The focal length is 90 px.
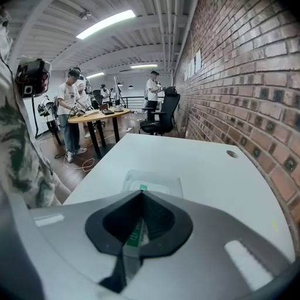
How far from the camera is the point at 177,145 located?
1.120 ft

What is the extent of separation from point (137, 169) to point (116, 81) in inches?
50.39

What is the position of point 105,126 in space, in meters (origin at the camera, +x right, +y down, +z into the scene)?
(-1.463, -0.773, 2.649)

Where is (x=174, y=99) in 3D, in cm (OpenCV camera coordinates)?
(39.2, -79.1, 125.1)

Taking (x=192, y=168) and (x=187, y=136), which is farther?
(x=187, y=136)

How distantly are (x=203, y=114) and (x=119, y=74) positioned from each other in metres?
5.254

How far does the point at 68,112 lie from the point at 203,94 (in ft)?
5.825

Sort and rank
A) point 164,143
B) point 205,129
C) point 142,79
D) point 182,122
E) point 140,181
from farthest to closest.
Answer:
point 142,79 → point 182,122 → point 205,129 → point 164,143 → point 140,181

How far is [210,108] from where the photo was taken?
0.651m

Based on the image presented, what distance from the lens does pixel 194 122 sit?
3.418 ft

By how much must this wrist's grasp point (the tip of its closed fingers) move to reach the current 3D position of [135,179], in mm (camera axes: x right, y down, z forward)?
(-11, 7, 57)

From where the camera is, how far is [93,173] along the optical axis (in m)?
0.203

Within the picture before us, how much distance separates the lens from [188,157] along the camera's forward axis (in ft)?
0.904

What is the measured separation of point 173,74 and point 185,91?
3087 millimetres

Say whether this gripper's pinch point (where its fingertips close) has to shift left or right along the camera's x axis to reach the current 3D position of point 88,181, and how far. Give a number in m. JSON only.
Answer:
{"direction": "left", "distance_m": 0.135}

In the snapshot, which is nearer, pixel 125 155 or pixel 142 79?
pixel 125 155

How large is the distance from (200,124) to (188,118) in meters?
0.510

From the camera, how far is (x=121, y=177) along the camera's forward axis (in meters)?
0.202

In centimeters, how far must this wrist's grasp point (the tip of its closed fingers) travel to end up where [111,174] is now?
13.1

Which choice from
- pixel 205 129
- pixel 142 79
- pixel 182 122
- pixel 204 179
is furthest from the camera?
pixel 142 79

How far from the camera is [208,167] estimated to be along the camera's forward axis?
9.39 inches

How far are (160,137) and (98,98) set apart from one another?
269.5cm

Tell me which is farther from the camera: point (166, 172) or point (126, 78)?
point (126, 78)

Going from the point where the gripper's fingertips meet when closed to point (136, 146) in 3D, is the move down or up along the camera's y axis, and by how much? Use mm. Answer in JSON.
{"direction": "up", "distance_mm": 63}

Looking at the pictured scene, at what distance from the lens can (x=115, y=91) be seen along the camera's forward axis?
0.984 meters

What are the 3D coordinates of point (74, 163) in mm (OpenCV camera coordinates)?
(-1290, 234, 1188)

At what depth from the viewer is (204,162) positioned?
0.255 metres
